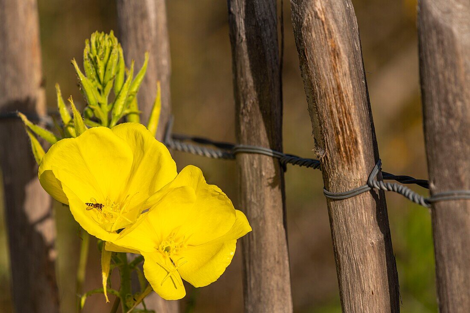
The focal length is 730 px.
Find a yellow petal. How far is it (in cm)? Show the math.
Pixel: (88, 165)
Edges: (39, 174), (132, 159)
Span in the image = sqrt((132 - 39)^2 + (174 - 159)^2) = 94 px
Physical span: about 5.4 cm
Depth = focal length * physical span / span in the image = 730 * 5.4 / 94 = 41.9 cm
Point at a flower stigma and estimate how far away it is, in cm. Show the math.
Pixel: (173, 256)
Edges: (172, 234), (173, 282)
Span in the image = sqrt((173 - 172)^2 + (282 - 234)^2) = 48 px
Physical span: about 2.8 cm
Depth = focal length * physical span / span in the image = 730 * 2.8 / 48 = 42.6 cm
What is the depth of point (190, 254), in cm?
42.8
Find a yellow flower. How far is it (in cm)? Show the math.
Pixel: (184, 234)
Edges: (146, 276), (224, 193)
Span in the image = sqrt((224 - 146)^2 + (276 - 193)^2) = 114 px
Physical span: about 6.6 cm
Depth = focal length * physical span / span in the image = 730 * 6.6 / 114 = 42.3 cm
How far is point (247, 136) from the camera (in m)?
0.51
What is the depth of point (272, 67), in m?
0.49
